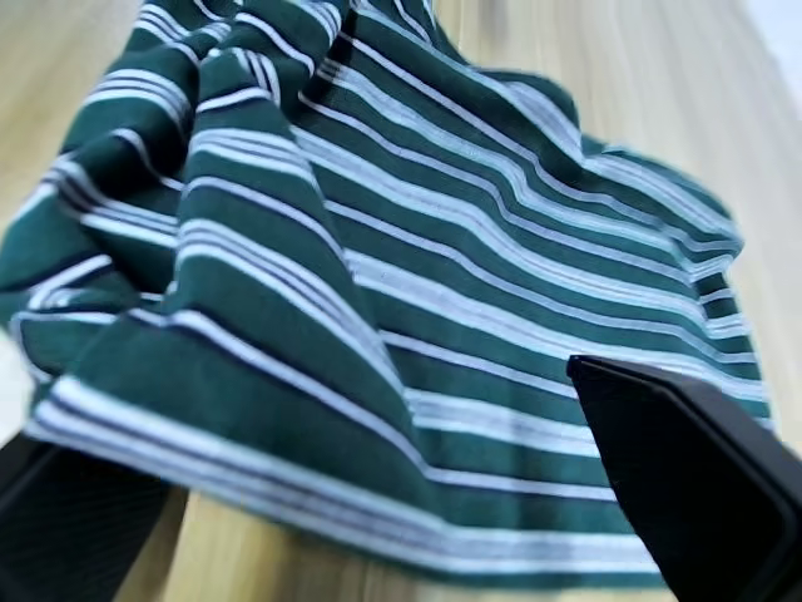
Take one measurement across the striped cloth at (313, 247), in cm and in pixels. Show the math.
Actual span ~ 29.8 cm
Edge pixels: (56, 159), (769, 405)
Apparent span = sqrt((769 - 56)**2 + (405 - 159)**2) = 754 px
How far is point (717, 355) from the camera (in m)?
0.190
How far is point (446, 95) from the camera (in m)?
0.176
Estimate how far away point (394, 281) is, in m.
0.128
